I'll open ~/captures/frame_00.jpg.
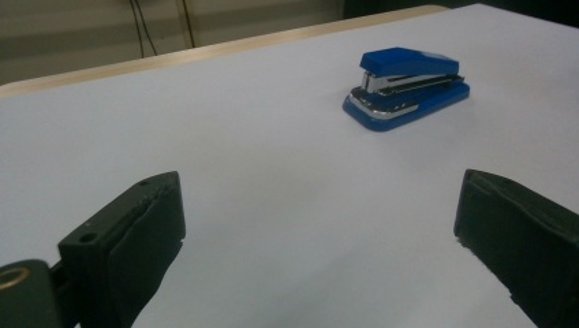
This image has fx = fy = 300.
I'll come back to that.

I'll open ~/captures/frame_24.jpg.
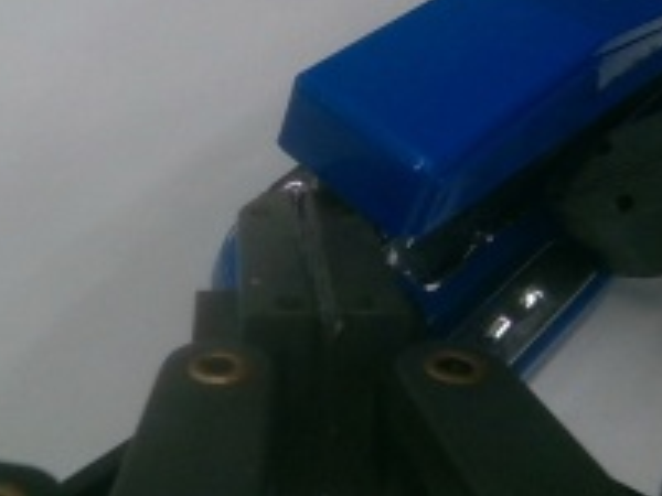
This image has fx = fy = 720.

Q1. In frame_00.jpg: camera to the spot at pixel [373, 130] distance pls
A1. 265 millimetres.

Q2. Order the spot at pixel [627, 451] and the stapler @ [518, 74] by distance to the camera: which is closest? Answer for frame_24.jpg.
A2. I'd say the stapler @ [518, 74].

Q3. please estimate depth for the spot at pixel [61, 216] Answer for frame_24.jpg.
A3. It's about 148 millimetres away.

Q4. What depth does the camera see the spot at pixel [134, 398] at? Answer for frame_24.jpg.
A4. Somewhere near 128 millimetres.

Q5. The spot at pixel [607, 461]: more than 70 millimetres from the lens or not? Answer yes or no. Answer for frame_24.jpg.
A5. yes

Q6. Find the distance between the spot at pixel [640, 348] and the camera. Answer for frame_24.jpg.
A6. Somewhere near 144 millimetres.

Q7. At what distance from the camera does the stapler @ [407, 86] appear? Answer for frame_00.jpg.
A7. It's roughly 273 millimetres from the lens.

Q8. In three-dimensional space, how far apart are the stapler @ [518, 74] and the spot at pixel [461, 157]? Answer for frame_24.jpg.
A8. They're about 18 millimetres apart.

